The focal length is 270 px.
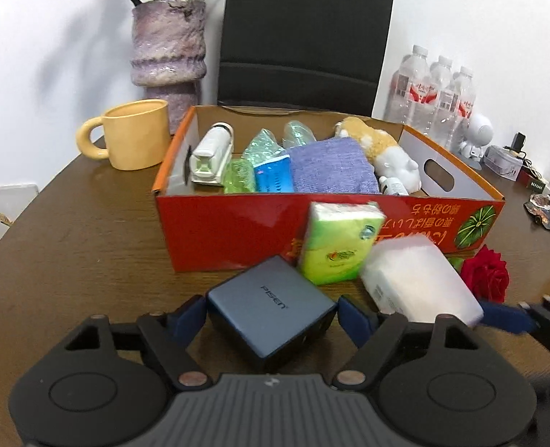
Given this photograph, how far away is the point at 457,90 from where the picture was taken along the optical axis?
1.454 feet

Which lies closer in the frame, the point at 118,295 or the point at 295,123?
the point at 118,295

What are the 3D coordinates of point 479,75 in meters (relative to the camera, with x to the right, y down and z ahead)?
(0.495, -0.365, 0.440)

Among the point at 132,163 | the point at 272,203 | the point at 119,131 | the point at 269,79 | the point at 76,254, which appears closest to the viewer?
the point at 272,203

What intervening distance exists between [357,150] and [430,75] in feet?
1.202

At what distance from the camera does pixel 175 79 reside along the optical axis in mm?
355

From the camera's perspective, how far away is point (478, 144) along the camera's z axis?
1.634 feet

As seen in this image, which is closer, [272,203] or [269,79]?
[272,203]

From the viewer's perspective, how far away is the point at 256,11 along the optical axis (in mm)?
306

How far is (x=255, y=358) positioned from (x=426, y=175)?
1.124 feet

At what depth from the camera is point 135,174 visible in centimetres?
30.9

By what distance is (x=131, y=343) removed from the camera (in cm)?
8.2

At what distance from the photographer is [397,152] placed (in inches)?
12.71

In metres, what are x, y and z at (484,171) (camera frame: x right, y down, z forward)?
(0.527, -0.138, 0.524)

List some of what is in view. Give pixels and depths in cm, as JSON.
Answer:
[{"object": "purple cloth", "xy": [330, 167], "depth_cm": 26.5}, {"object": "purple vase", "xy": [167, 54], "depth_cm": 32.6}, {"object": "red cardboard box", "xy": [222, 228], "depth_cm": 16.9}, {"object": "dark blue-grey PISEN charger", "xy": [269, 297], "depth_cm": 14.8}, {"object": "white figurine", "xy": [474, 133], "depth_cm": 48.2}, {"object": "green tissue pack", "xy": [341, 238], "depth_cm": 16.5}]

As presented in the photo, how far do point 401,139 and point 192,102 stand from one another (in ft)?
1.166

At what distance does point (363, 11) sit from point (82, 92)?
57.5 centimetres

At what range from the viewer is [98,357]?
5.7 cm
